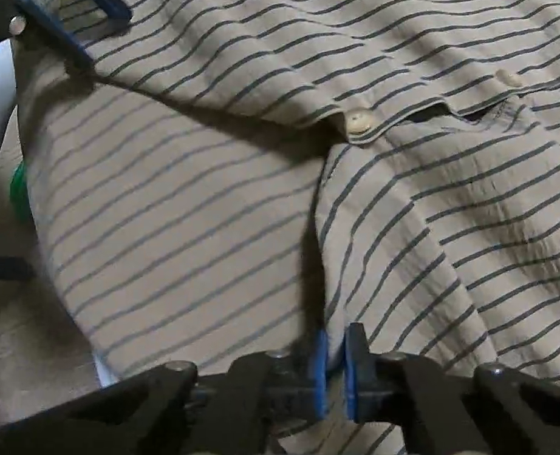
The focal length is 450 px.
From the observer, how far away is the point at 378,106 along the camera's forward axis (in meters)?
0.17

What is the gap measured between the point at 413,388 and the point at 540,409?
0.03 metres

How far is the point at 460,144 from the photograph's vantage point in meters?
0.16

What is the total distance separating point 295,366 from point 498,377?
0.05m

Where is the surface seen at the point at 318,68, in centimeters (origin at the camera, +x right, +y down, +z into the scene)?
(1.4, -6.4, 16.7)

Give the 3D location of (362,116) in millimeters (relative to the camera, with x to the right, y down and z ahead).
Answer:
(31, -44, 163)

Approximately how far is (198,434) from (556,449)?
0.06 metres

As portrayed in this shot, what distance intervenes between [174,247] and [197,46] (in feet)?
0.28

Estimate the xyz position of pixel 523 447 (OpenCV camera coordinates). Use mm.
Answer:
(36, 35, 52)

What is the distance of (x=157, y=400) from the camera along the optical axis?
7.3 cm

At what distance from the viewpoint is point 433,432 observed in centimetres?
5.8

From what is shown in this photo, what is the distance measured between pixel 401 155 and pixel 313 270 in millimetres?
58

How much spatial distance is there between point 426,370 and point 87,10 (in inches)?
8.72

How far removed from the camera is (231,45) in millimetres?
170

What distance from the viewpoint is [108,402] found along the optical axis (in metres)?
0.07

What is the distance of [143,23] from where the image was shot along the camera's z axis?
0.613 feet

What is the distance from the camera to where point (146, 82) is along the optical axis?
0.18 m

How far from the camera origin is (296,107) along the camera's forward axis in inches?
6.39
